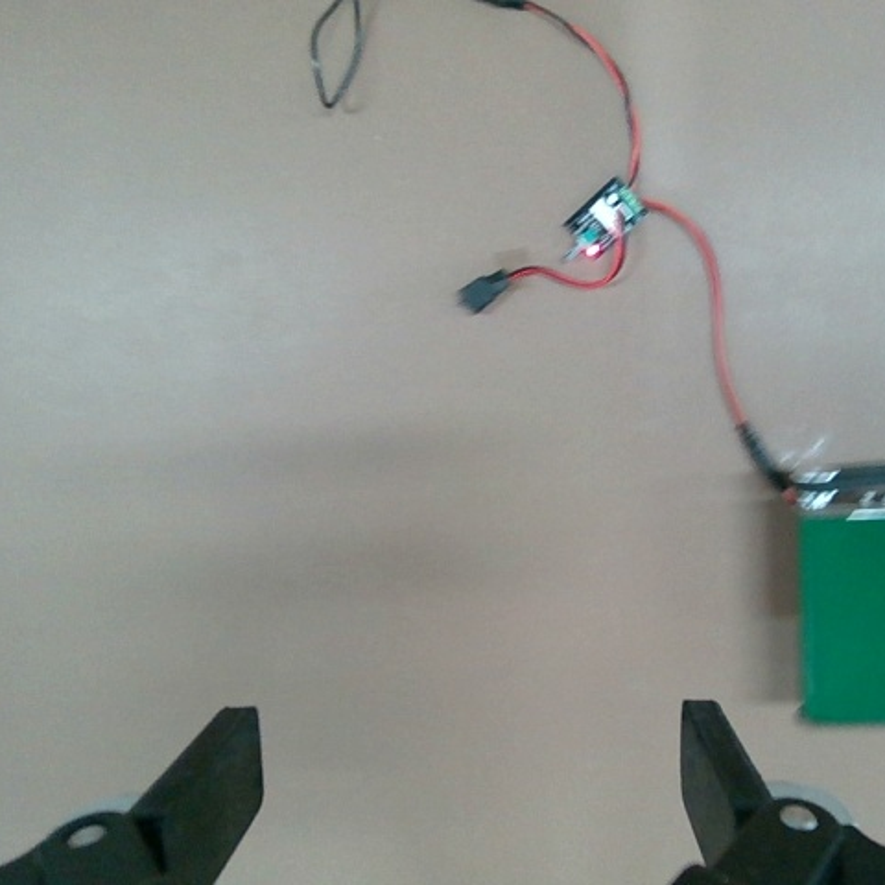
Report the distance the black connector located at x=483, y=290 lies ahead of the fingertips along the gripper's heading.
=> Around 0.377 m
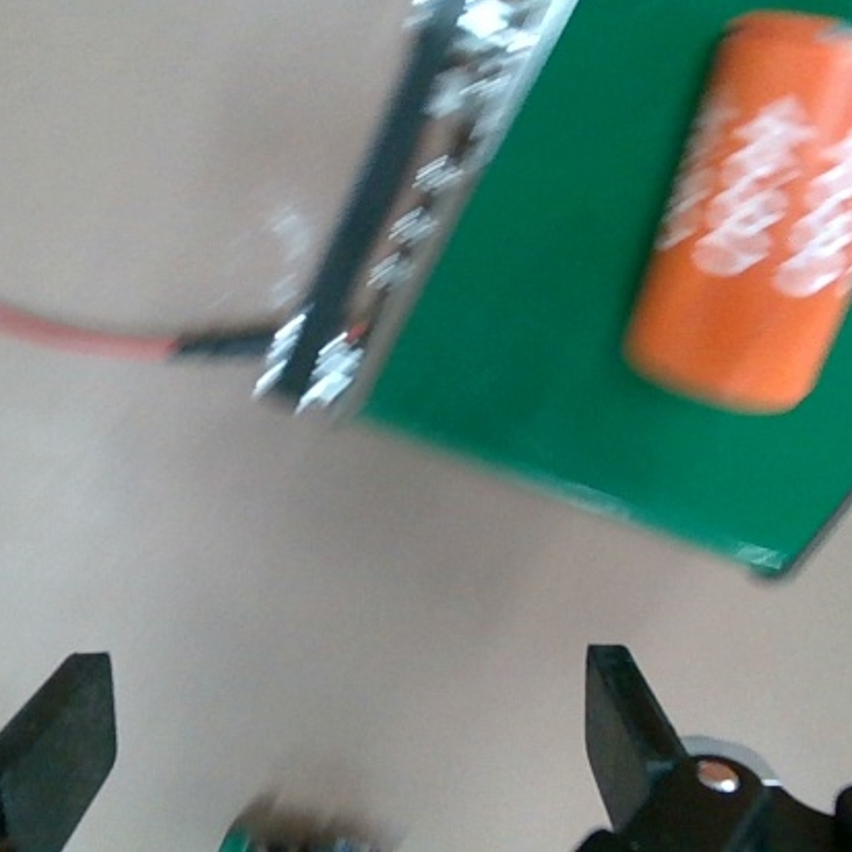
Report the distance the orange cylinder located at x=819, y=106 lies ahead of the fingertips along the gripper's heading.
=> Around 0.021 m
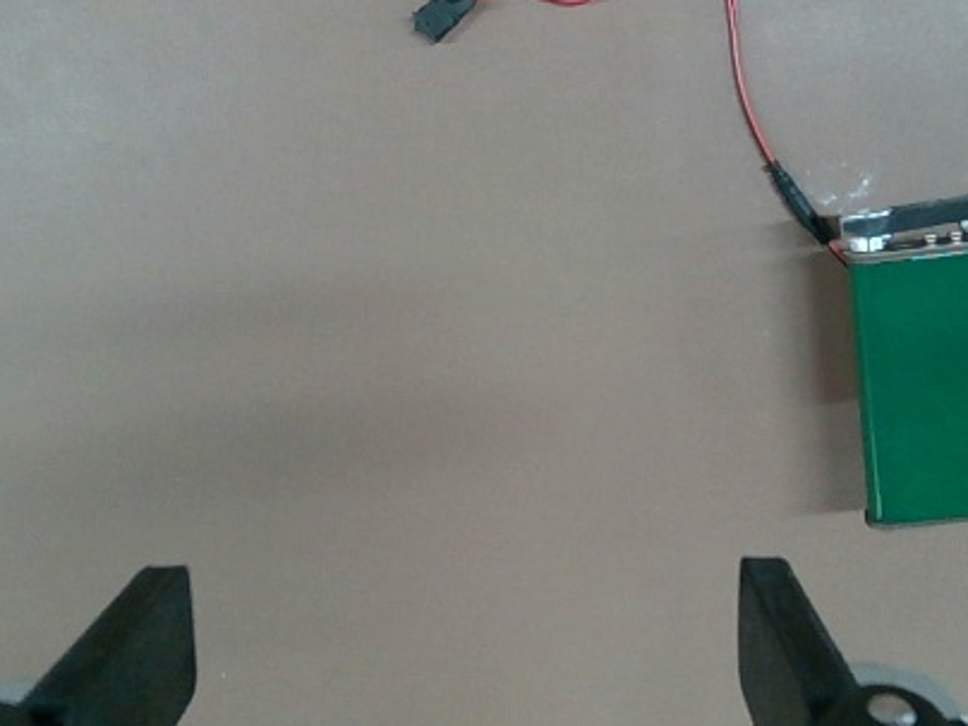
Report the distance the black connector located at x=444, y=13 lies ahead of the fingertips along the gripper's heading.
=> Around 0.399 m
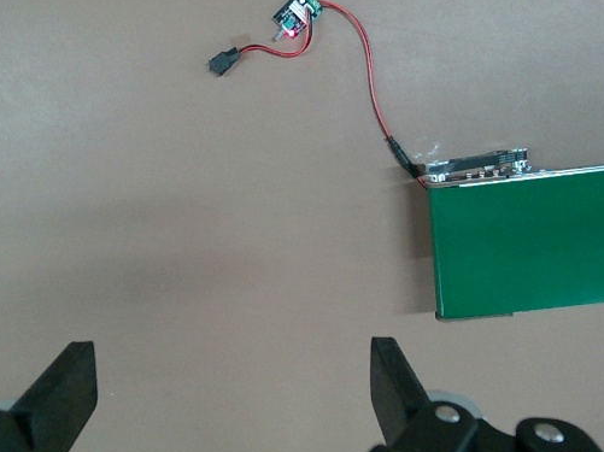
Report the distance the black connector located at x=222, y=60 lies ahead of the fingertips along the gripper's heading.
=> Around 0.399 m
